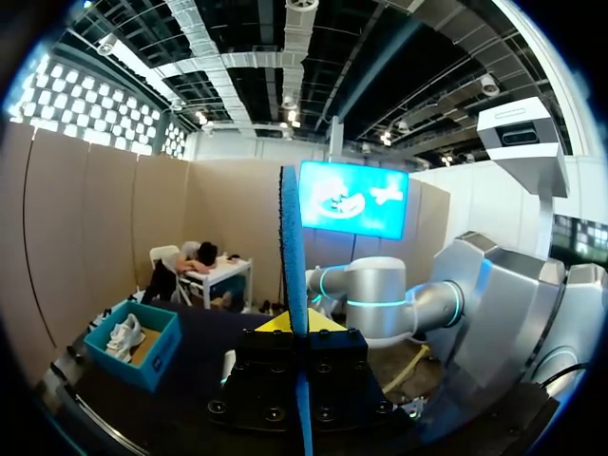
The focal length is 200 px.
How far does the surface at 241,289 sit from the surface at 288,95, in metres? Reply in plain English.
The actual distance between the surface at 288,95 and the surface at 241,289 is close to 4.71 m.
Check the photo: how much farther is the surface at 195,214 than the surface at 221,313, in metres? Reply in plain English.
The depth of the surface at 195,214 minus the depth of the surface at 221,313 comes out to 1.39 m.
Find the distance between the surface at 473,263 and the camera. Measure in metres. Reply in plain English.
Measured from the camera, the surface at 473,263 is 0.35 m away.
